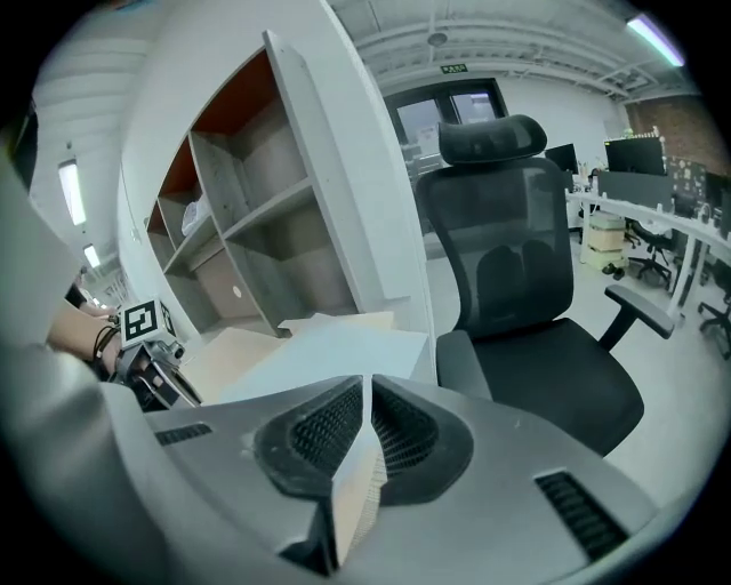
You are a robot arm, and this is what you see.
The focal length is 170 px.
Camera distance of the spot at pixel 344,240? Tell me briefly.
The depth at the spot at pixel 344,240 is 25.3 cm.
i need the depth for the spot at pixel 305,289
Answer in a sentence.
The spot at pixel 305,289 appears at a camera distance of 47.7 cm.
Quick one: depth of the sheet at 326,350? Answer in a sentence.
The sheet at 326,350 appears at a camera distance of 22.8 cm.
